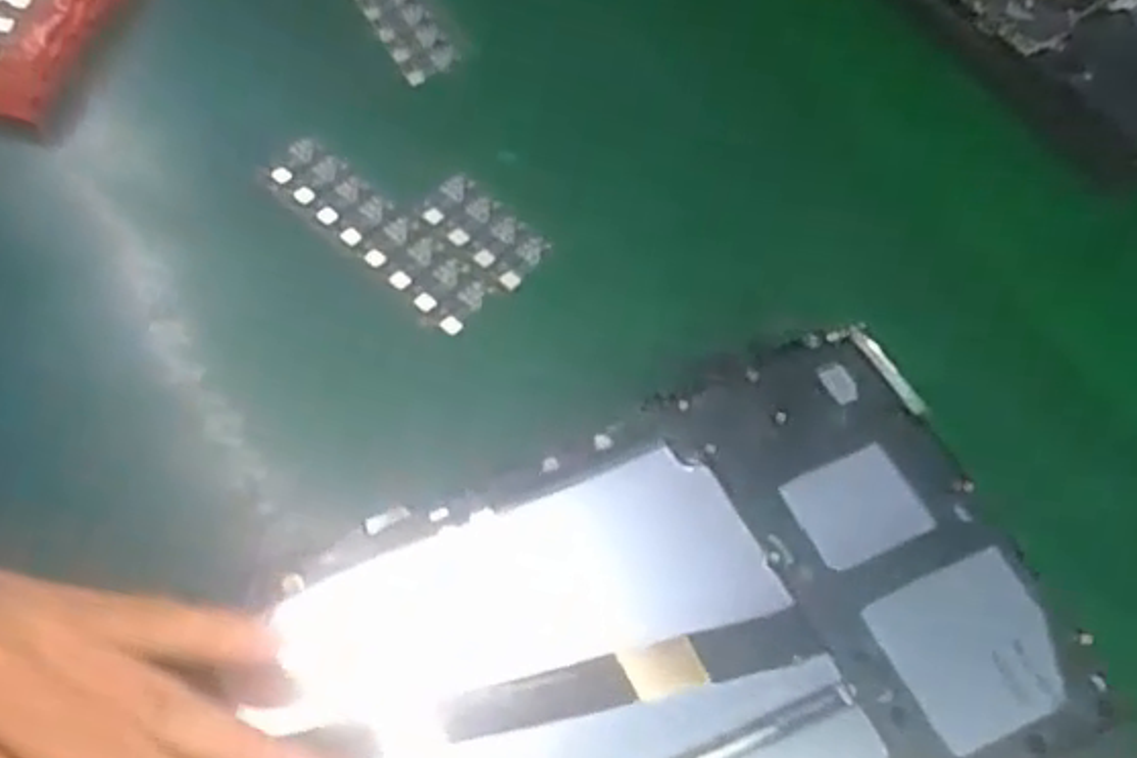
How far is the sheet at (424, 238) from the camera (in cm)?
38.9
